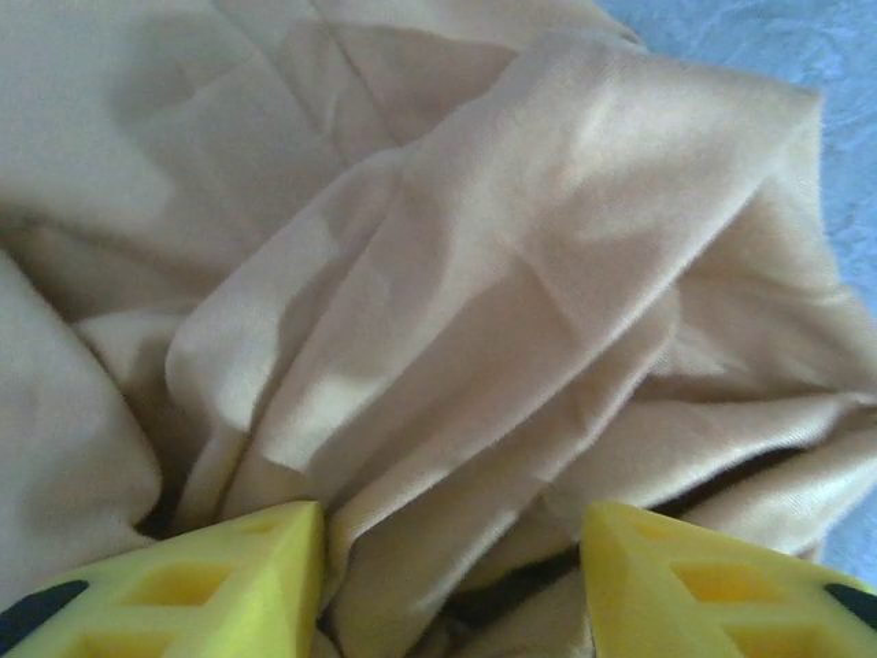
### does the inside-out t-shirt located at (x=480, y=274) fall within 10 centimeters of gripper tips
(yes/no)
Yes

